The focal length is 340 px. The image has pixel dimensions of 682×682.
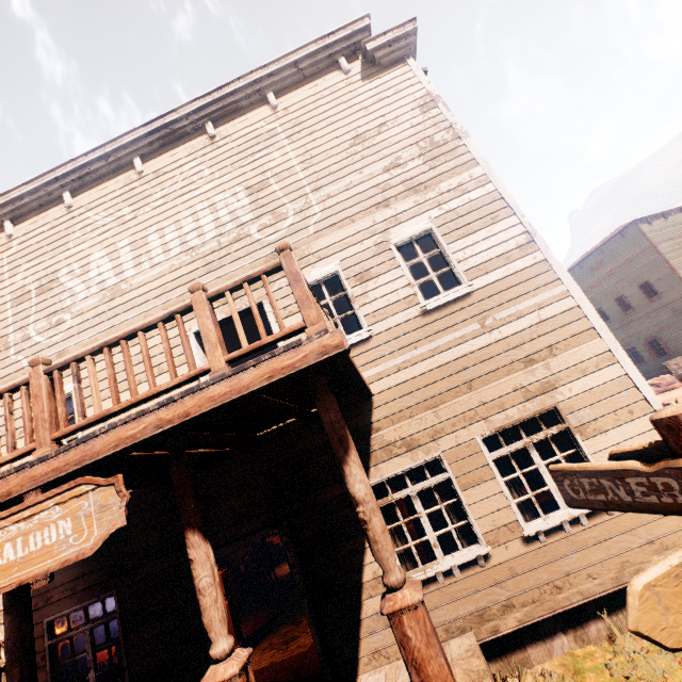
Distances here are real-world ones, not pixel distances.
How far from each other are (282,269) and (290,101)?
6.98 meters

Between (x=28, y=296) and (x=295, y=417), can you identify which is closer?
(x=295, y=417)

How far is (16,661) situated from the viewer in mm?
3197

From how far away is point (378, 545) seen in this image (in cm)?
294

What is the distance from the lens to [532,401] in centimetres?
556

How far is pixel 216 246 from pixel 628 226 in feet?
97.9

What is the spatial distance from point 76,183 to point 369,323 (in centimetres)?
835

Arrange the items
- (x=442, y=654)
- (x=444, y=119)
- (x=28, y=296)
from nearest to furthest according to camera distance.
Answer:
(x=442, y=654) < (x=444, y=119) < (x=28, y=296)

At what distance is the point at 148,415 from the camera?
10.0ft

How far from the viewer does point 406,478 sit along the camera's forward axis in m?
5.60

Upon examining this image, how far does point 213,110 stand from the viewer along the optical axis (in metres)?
8.34

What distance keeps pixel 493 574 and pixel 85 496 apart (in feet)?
17.5

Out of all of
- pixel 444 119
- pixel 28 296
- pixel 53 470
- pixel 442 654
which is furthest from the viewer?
pixel 28 296

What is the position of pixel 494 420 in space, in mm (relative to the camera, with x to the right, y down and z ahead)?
(2517, 1298, 5574)

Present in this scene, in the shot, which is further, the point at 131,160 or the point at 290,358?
the point at 131,160

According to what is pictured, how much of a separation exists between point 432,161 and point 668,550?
7.56 meters

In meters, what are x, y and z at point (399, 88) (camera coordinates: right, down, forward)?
(1.33, -5.76, 7.80)

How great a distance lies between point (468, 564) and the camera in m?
5.10

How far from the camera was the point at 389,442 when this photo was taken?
5742 millimetres

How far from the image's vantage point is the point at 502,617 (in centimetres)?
484

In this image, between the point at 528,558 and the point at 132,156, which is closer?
the point at 528,558

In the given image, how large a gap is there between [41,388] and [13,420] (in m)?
0.48

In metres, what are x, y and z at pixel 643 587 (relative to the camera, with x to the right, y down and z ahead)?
(1.32, 1.08, 1.49)
